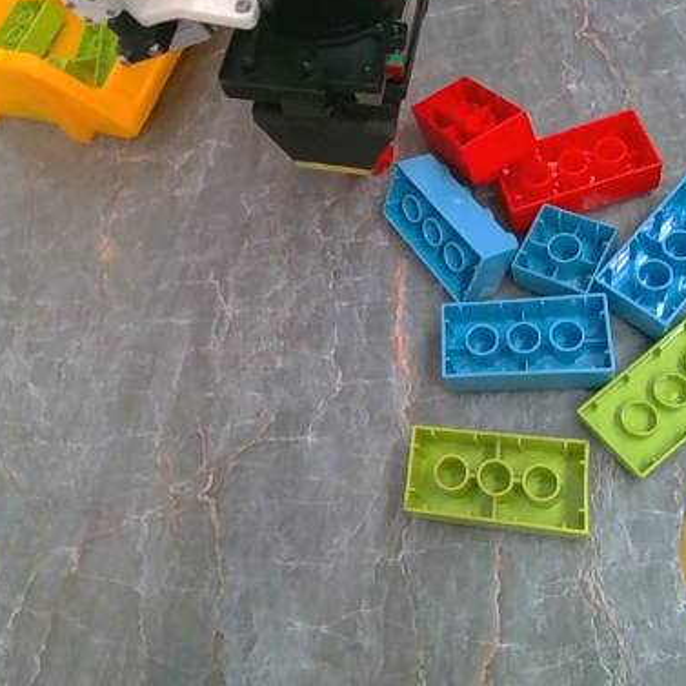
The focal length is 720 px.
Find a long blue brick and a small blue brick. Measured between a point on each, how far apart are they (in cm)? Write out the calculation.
Long blue brick: pixel (523, 341), depth ≈ 28.6 cm
Small blue brick: pixel (455, 235), depth ≈ 30.7 cm
Gap across the image ≈ 4.8 cm
Depth gap = 30.7 - 28.6 = 2.1 cm
Total distance = sqrt(gap across the image^2 + depth gap^2) = sqrt(4.8^2 + 2.1^2) = 5.2 cm
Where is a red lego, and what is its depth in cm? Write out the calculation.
Pixel: (592, 166)
Opposite edges: (504, 196), (654, 144)
Size in the image = sqrt((654 - 504)^2 + (196 - 144)^2) = 159 px
Actual size ≈ 6.4 cm
Distance = focal length * actual size / size in the image = 720 * 6.4 / 159 = 29.0 cm
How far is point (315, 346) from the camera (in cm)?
32.9
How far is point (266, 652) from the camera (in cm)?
27.5
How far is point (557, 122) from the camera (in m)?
0.343
